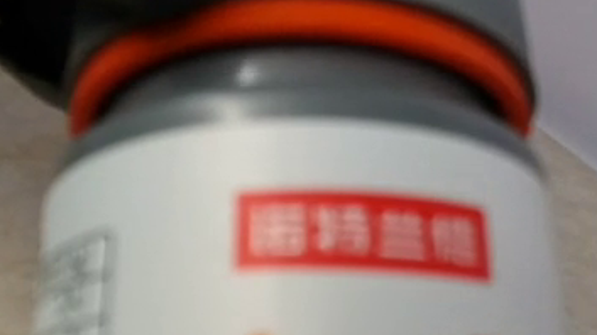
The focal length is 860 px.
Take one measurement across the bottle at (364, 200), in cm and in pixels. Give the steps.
Actual span ≈ 4.4 cm
Opposite edges: (48, 200), (545, 200)
Span in pixels = 545 − 48 = 497 px
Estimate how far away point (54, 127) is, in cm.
53.3
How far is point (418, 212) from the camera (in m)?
0.063
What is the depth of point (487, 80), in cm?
7.8
